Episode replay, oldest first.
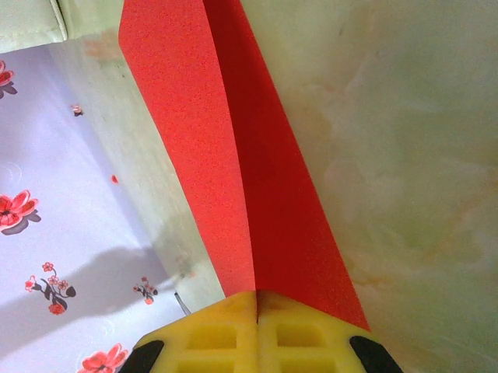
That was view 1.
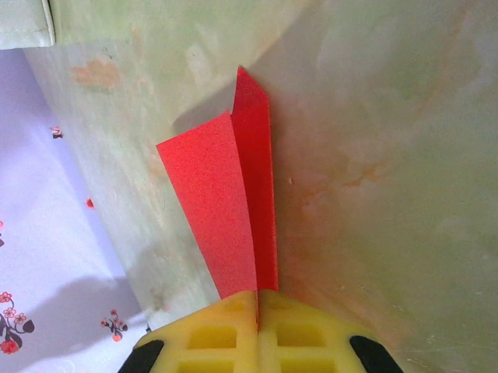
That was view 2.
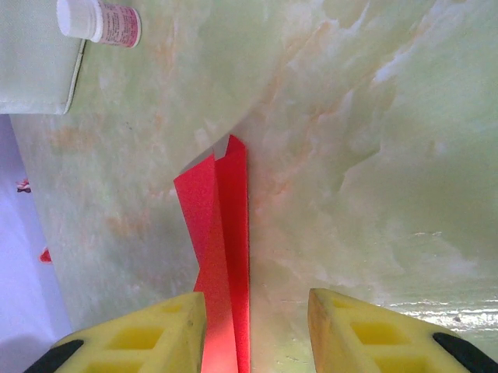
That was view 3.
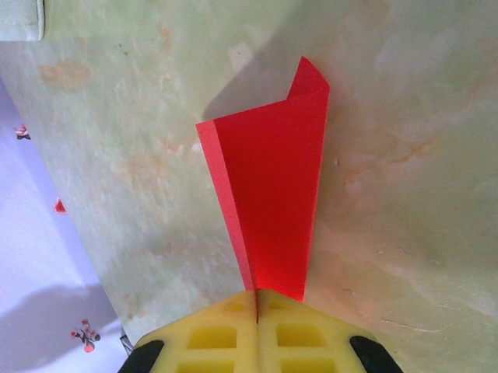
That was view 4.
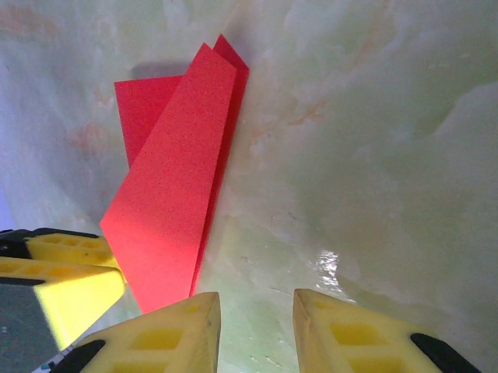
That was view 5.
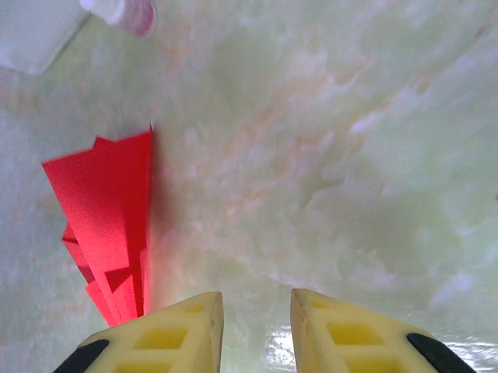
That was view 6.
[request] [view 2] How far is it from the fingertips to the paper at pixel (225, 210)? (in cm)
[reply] I'd put it at 4.5 centimetres.
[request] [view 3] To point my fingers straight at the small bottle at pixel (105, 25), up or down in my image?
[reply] Should be up.
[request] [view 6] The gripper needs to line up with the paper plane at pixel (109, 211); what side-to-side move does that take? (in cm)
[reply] Estimate: 10.3 centimetres to the left.
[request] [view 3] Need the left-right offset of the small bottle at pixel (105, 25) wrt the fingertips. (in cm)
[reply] Maybe 10.7 centimetres to the left.
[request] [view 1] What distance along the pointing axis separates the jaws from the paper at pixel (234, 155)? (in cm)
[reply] About 2.4 centimetres.
